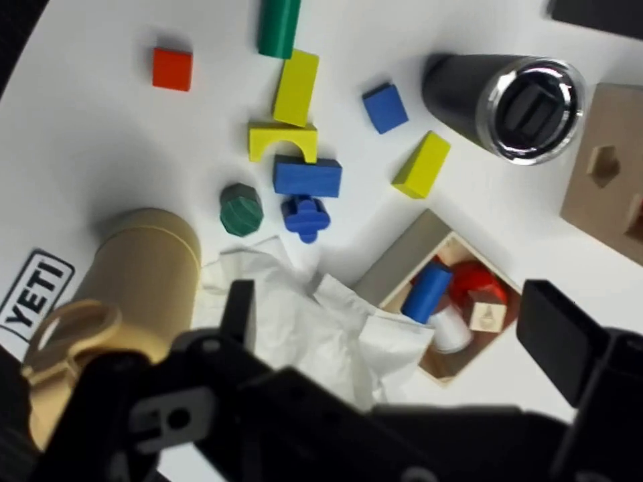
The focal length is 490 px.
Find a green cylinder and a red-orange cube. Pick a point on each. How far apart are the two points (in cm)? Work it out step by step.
Green cylinder: at (279, 27), depth ≈ 40.7 cm
Red-orange cube: at (172, 69), depth ≈ 40.8 cm
Gap across the image ≈ 9.5 cm
Depth gap = 40.8 - 40.7 = 0.1 cm
Straight-line distance = sqrt(gap across the image^2 + depth gap^2) = sqrt(9.5^2 + 0.1^2) = 9.5 cm
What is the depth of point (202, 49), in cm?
43.0
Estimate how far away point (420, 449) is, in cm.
8.5
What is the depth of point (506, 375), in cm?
61.5
